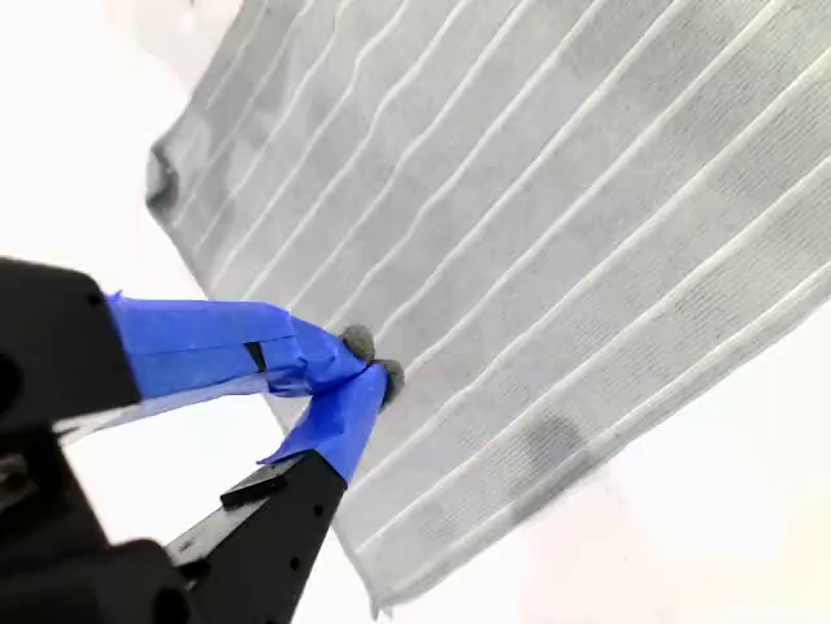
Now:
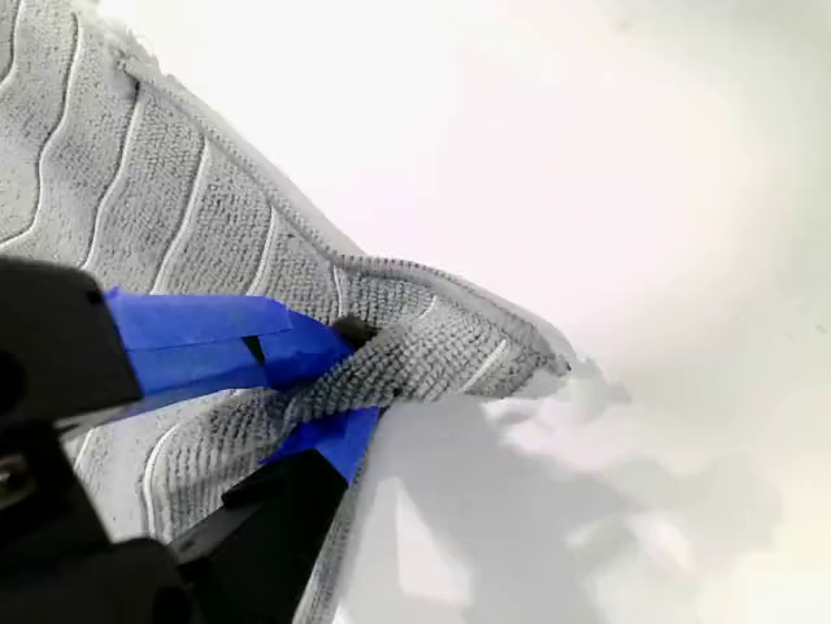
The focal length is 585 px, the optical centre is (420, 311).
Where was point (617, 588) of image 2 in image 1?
out of view
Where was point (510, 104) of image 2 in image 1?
out of view
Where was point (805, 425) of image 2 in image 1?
out of view
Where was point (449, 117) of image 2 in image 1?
out of view
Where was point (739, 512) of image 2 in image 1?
out of view
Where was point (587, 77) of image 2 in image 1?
out of view
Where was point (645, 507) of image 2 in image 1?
out of view
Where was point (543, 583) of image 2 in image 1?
out of view
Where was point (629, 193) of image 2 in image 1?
out of view
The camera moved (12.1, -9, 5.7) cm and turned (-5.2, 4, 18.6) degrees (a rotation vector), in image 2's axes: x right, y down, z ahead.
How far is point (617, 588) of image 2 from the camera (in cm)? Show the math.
Same point in image 1: out of view, so can't triangulate
Estimated depth ~ 12.9 cm
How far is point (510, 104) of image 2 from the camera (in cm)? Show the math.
Same point in image 1: out of view, so can't triangulate
Estimated depth ~ 13.8 cm
